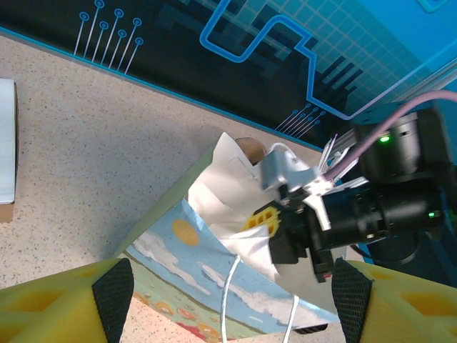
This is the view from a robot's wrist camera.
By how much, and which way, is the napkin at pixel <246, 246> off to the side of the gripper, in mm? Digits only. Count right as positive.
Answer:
15
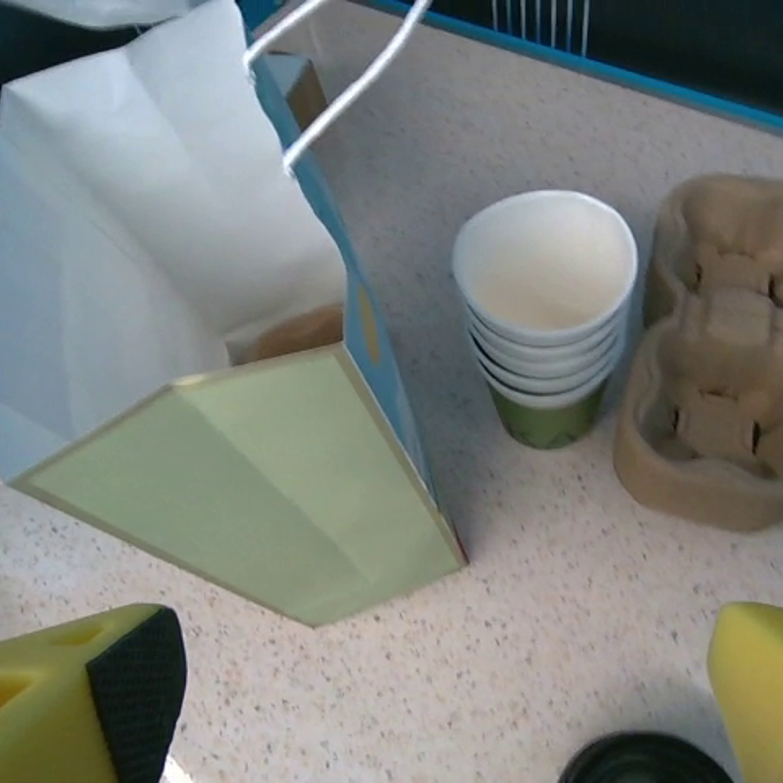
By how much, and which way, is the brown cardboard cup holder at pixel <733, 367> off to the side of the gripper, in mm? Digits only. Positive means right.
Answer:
169
